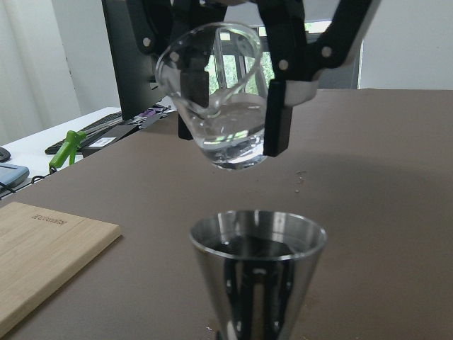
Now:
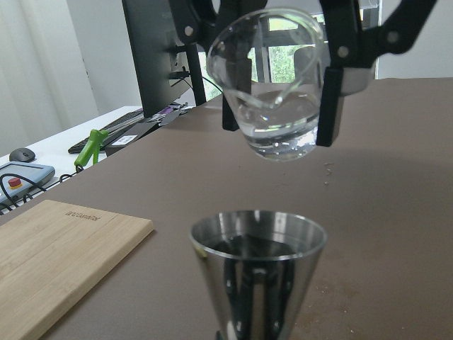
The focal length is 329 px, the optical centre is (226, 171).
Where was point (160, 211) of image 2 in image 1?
[129, 216]
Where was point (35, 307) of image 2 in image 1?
out of view
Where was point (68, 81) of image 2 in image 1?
[50, 80]
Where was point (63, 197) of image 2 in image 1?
[32, 199]
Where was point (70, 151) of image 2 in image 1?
[47, 151]
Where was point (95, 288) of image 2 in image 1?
[55, 294]
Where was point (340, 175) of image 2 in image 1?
[311, 183]
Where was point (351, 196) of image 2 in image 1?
[320, 204]
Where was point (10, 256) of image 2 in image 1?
out of view
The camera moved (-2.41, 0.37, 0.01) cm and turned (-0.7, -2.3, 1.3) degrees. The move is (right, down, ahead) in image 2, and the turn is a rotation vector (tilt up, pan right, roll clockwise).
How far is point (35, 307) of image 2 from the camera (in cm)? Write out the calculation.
Match in image 1: out of view, so can't triangulate
Depth by eye ≈ 35.1 cm
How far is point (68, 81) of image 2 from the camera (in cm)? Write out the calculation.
Match in image 1: (50, 80)
Lens distortion: small
Without the rotation = (50, 80) rotated by (0.7, 2.3, -1.3) degrees = (64, 81)
Disparity in x = 64 − 68 = -4 px, too small to triangulate
Depth by eye ≈ 229.8 cm
